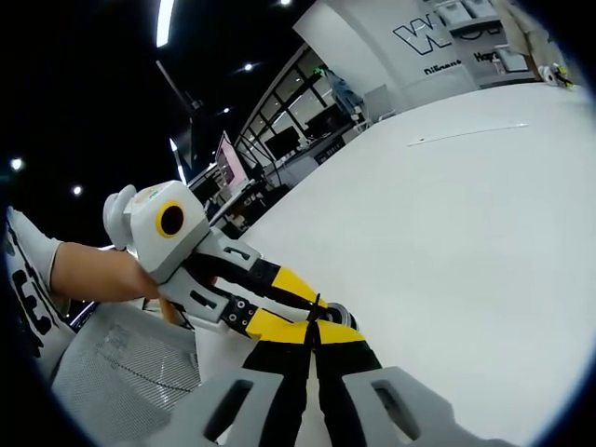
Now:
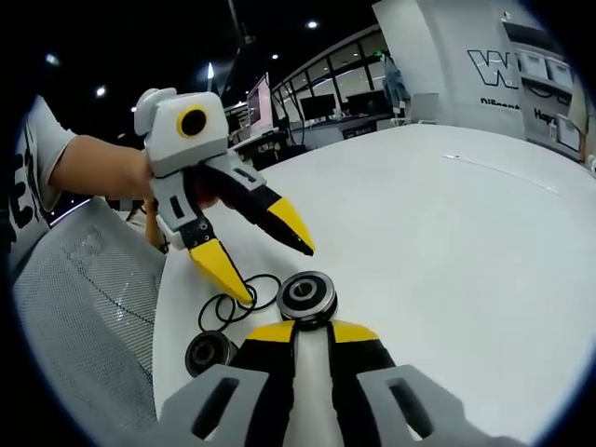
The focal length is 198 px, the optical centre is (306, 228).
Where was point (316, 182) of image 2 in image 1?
[305, 220]
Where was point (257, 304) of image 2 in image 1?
hidden
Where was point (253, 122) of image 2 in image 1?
[229, 181]
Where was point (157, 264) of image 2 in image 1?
[187, 340]
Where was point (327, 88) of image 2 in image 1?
[285, 122]
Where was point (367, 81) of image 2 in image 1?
[318, 100]
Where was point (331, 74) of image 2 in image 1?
[284, 106]
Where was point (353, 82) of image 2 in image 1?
[306, 106]
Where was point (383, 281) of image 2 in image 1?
[391, 289]
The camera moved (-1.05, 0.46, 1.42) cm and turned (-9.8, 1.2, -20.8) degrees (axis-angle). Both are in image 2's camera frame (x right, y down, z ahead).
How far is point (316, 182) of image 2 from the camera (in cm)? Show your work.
Same point in image 1: (305, 220)
Lens distortion: small
With the camera's turn undone = (305, 220) rotated by (9.8, -1.2, 20.8) degrees = (310, 186)
Parallax in x = 310 - 316 = -6 px, too small to triangulate
Depth: about 37.0 cm
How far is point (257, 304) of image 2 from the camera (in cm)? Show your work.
Same point in image 1: hidden, so can't triangulate
Depth: about 15.5 cm
